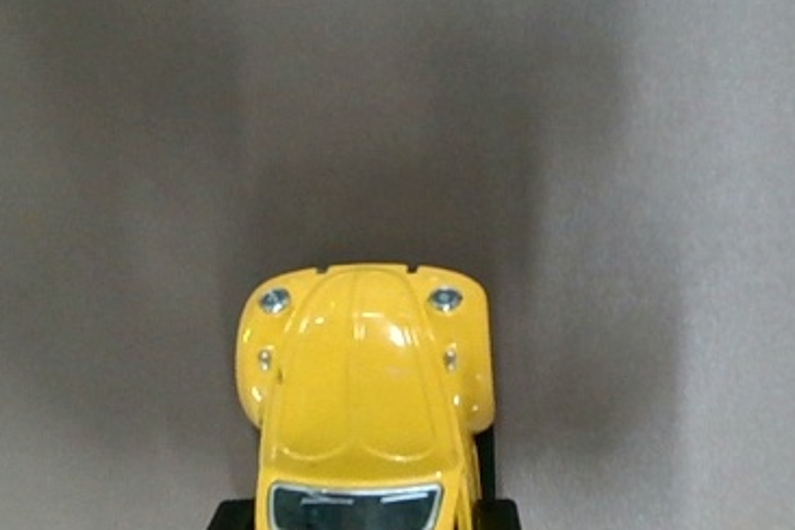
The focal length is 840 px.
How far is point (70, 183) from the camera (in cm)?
16.5
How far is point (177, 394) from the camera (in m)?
0.17
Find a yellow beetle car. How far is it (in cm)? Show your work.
Pixel: (363, 361)
Opposite edges: (257, 508), (472, 508)
Size in the image = 472 - 257 = 215 px
Physical size ≈ 3.3 cm
Distance from the camera = focal length · physical size / size in the image = 840 · 3.3 / 215 = 12.9 cm
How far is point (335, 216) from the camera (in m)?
0.16
